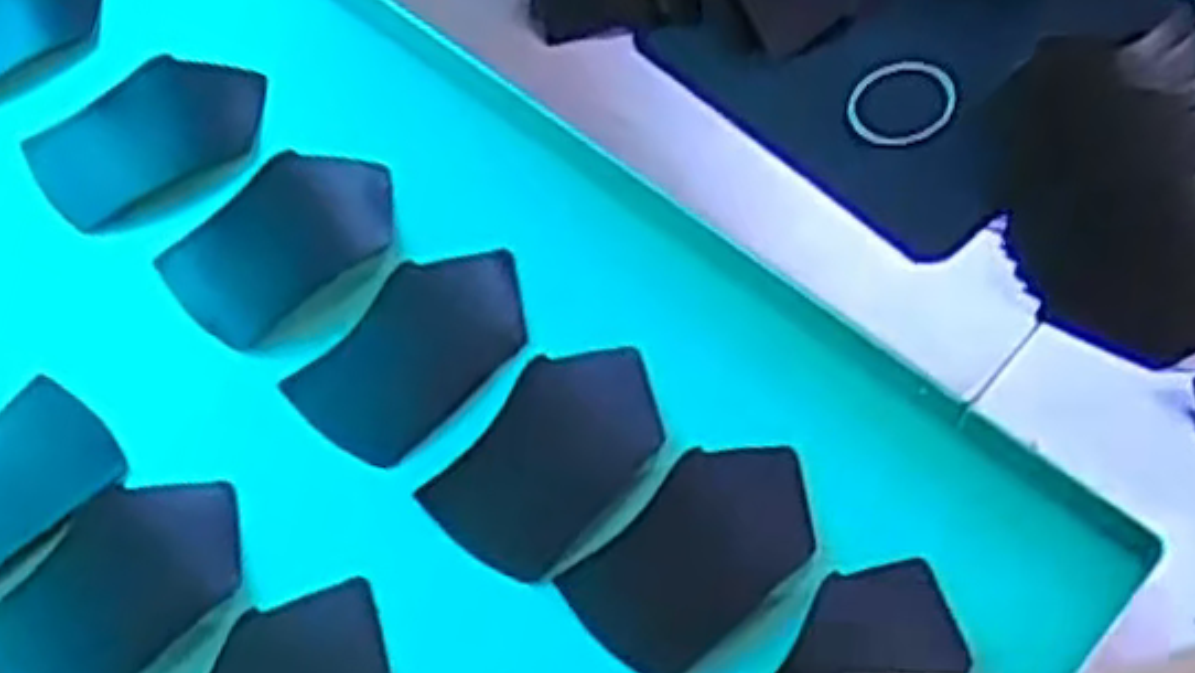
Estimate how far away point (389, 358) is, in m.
0.677
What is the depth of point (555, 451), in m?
0.661
